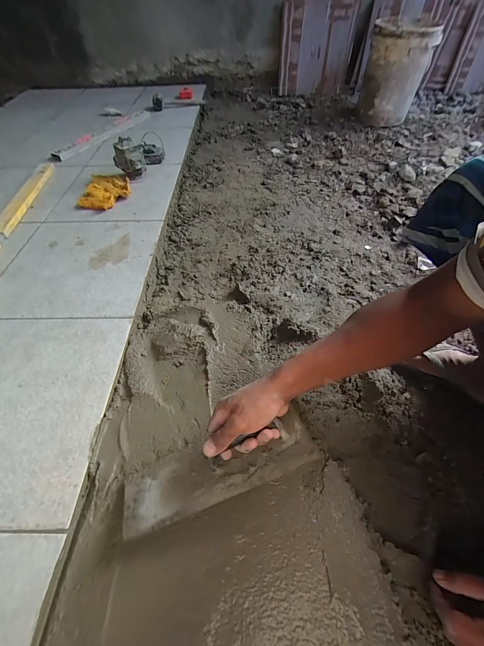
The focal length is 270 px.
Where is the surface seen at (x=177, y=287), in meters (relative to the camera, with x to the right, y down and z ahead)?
(-0.181, -0.099, 0.767)

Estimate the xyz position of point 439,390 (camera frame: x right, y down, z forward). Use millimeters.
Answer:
(425, 145, 578)

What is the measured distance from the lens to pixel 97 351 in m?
0.594

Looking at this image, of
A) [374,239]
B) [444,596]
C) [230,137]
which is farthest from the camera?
[230,137]

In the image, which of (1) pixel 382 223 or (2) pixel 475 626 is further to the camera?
(1) pixel 382 223

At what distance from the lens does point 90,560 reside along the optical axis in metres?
0.390

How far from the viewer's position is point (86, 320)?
65.0cm

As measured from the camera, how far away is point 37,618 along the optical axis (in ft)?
1.157

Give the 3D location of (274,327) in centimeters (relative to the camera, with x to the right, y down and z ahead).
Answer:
(7.8, 1.0, 64.0)

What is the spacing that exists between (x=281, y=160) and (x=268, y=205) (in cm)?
41.9

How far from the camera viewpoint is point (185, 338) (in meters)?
0.597

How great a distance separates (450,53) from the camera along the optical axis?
1.563 m

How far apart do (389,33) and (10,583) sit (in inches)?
78.55

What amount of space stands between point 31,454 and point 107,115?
6.013ft

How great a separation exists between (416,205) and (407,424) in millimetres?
803

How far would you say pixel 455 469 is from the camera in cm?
47.9

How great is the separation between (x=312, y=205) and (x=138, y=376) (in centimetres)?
84.4

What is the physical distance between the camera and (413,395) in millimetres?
567

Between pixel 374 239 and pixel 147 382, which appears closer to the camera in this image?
pixel 147 382

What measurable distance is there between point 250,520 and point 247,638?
0.390ft

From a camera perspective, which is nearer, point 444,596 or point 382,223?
point 444,596

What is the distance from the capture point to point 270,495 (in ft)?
1.391

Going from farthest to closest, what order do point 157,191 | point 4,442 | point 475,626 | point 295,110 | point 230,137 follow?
point 295,110, point 230,137, point 157,191, point 4,442, point 475,626
